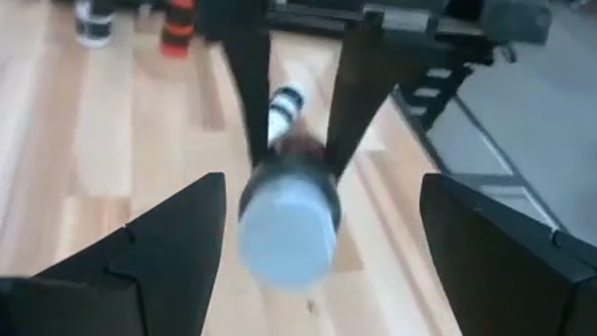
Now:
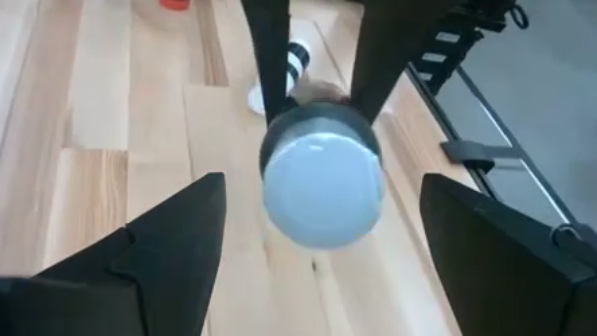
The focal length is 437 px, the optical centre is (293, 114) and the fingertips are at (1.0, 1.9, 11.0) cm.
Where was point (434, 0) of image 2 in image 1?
[399, 62]
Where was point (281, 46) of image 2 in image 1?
[261, 106]
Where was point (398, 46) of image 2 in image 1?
[368, 101]
